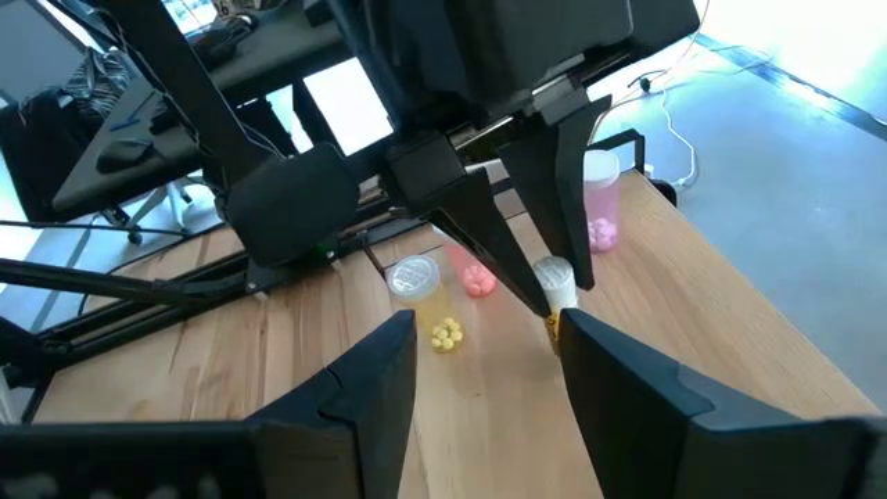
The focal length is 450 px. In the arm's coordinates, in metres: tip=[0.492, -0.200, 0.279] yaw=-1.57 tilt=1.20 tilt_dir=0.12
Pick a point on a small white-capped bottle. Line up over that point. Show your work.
Small white-capped bottle: at (556, 283)
Where the gripper would land: below the image
Error right in the image ≈ 0.017 m
Error up in the image ≈ 0.062 m
Image right, in the arm's axes = (cos(yaw), sin(yaw)) = (cos(-1.57), sin(-1.57)) = (0.001, -1.000)
Image up, in the arm's axes = (-sin(yaw), cos(yaw)) = (1.000, 0.001)
Move = error right × image right + error up × image up = 0.017 × (0.001, -1.000) + 0.062 × (1.000, 0.001) = (0.062, -0.017) m
New position = tip + move = (0.492, -0.200) + (0.062, -0.017) = (0.554, -0.217) m
Length of the move = √(0.062² + (-0.017)²) = 0.064 m
Lined up to begin with (within 0.02 m)? 0.064 ≥ 0.02, so no
